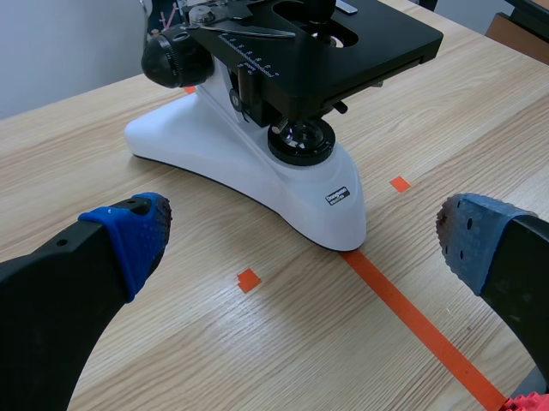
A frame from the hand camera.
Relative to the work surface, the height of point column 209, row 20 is 7 inches.
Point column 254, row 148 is 3 inches above the work surface.
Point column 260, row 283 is 0 inches above the work surface.
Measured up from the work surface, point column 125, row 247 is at 9 inches.
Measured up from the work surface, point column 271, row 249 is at 0 inches.
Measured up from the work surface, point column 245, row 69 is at 7 inches.
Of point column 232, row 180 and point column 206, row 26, point column 232, row 180 is lower.
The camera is 12 inches above the work surface.
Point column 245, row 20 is 7 inches above the work surface.
